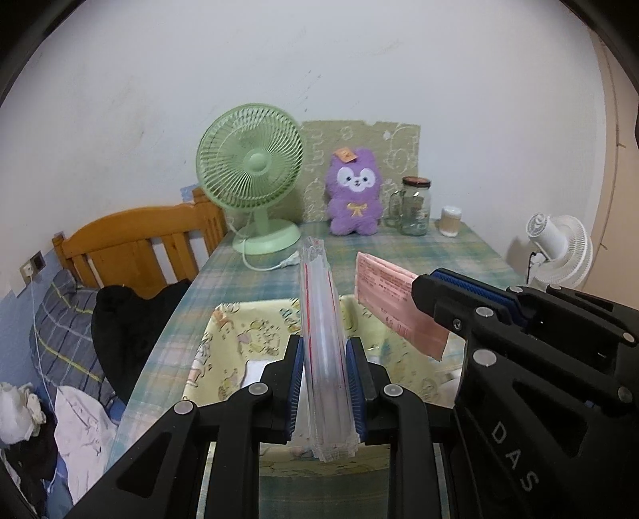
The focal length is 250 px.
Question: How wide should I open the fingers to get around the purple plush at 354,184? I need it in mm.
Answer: 129 millimeters

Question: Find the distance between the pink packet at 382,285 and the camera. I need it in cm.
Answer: 16.5 centimeters

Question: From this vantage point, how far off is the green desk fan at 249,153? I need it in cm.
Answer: 38.3 centimeters

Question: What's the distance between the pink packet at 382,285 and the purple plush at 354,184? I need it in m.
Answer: 0.448 meters

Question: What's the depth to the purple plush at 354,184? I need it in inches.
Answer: 21.6 inches

